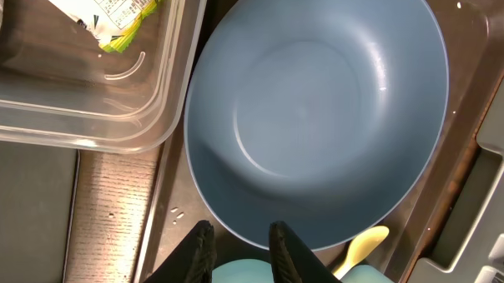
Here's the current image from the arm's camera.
Is the gripper currently to the right of the pale yellow spoon at (367, 240), so that it must move left? Write 1 for yes and 0 for no.
Answer: 0
wrist view, how much up or down to line the jaws with the pale yellow spoon at (367, 240), in meters? A rough figure will do.
Answer: Just 0.15 m down.
How far should I advance the hand so its fingertips are level with the pale yellow spoon at (367, 240), in meters? A rough figure will do.
Answer: Close to 0.14 m.
